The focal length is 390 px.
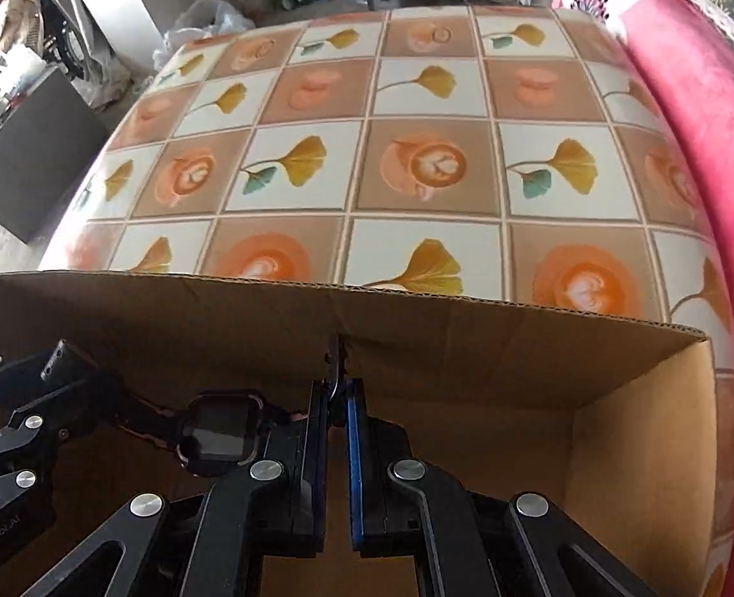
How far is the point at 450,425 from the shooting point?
175mm

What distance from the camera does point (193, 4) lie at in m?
1.131

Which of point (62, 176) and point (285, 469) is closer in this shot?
point (285, 469)

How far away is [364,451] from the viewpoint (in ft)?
0.281

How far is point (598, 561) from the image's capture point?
0.049m

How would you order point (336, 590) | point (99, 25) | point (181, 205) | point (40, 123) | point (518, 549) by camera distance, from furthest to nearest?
point (99, 25) → point (40, 123) → point (181, 205) → point (336, 590) → point (518, 549)

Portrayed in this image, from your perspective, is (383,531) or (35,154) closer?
(383,531)

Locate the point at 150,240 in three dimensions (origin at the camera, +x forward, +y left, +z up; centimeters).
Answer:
(23.0, 14.3, 3.9)

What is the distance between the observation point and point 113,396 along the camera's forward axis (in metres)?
0.120

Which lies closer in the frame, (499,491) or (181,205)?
(499,491)

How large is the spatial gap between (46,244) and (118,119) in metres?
0.580

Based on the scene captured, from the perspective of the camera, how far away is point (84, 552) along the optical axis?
46 mm

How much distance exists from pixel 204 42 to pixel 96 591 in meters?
0.541

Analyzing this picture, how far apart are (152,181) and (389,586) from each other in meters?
0.311

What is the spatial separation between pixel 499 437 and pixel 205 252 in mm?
186

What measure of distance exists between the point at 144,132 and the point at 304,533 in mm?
379

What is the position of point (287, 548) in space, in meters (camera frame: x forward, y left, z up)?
(0.064, 0.015, -0.049)

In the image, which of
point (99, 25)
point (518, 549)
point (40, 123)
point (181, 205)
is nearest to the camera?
point (518, 549)

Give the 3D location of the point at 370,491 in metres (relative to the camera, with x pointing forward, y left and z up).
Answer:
(0.075, -0.001, -0.040)

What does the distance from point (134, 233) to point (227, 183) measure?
0.078m

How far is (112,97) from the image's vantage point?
1.263m

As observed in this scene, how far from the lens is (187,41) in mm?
1108

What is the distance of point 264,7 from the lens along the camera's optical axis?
4.393 feet
